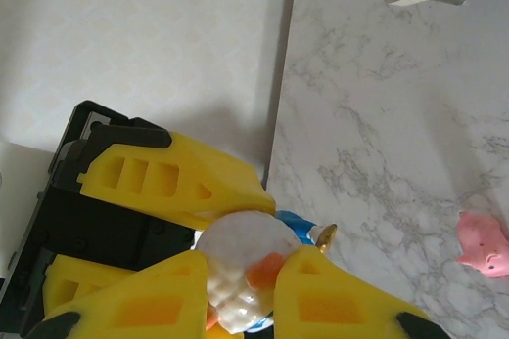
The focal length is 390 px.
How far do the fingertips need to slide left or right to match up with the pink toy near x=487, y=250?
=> Roughly 177 mm to the right.
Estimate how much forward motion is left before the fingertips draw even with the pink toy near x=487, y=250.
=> 143 mm forward.
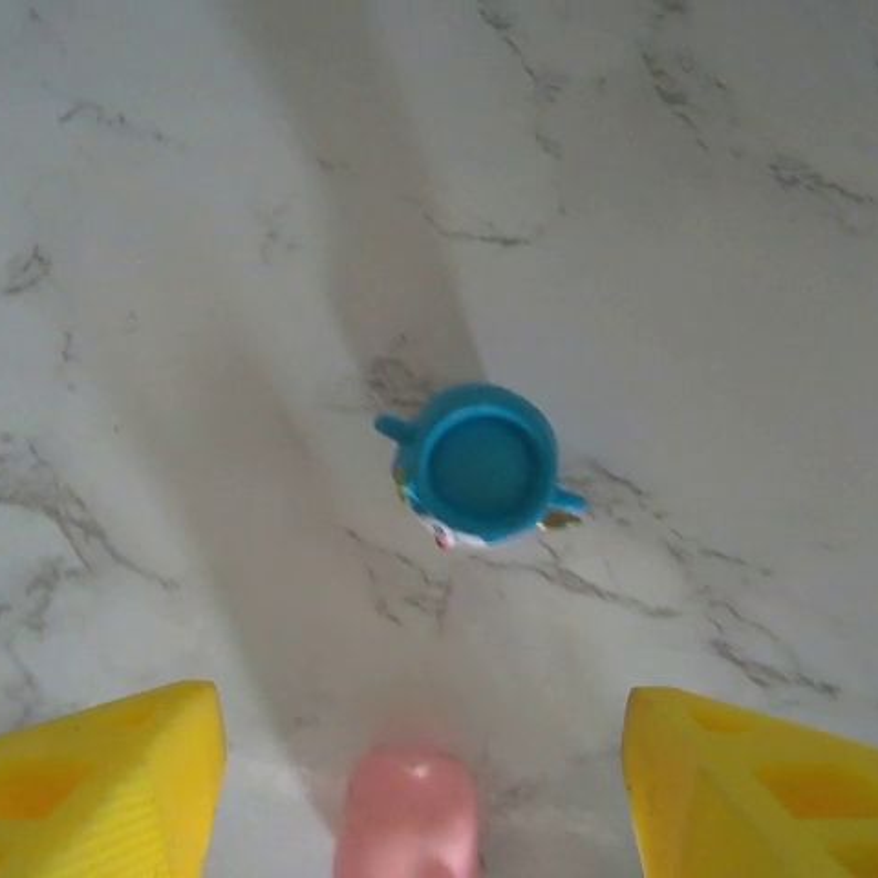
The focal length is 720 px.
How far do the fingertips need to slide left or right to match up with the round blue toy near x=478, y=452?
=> Roughly 9 mm to the right.
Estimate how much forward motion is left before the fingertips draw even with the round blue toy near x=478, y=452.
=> 36 mm forward.
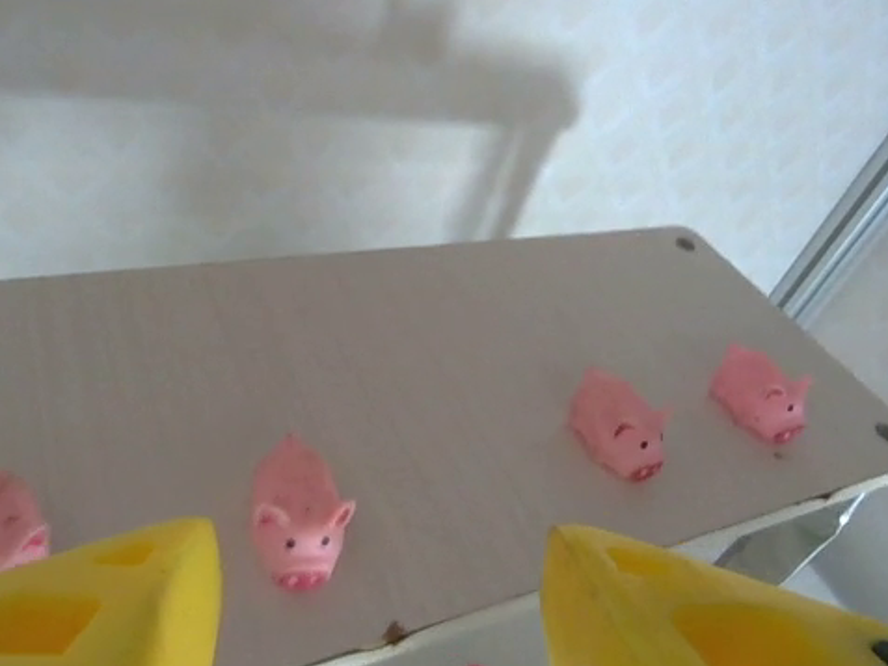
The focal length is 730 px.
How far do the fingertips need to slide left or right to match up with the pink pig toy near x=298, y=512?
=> Roughly 28 mm to the left.
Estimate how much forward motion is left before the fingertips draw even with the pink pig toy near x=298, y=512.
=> 105 mm forward.
